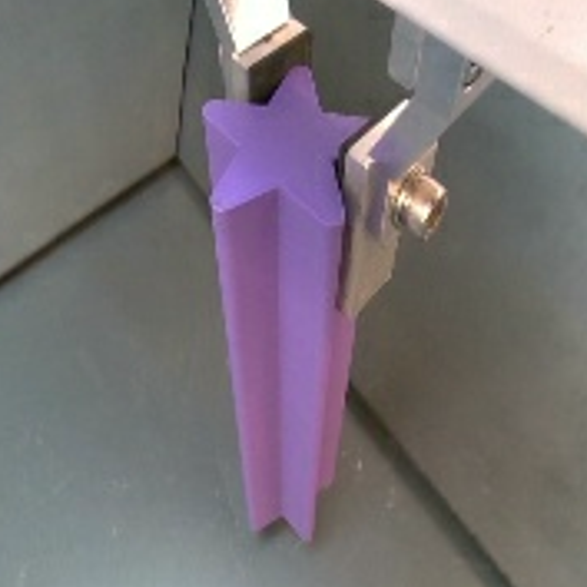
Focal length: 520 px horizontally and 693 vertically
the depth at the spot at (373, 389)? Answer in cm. Estimated at 27.0 centimetres.
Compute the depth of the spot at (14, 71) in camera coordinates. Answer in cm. It's about 30.3 centimetres away.
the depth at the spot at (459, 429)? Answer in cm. 24.7 centimetres, roughly.
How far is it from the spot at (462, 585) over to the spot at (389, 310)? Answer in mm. Around 106 millimetres.
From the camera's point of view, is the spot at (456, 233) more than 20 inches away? No
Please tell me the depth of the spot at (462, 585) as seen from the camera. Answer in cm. The depth is 24.0 centimetres.
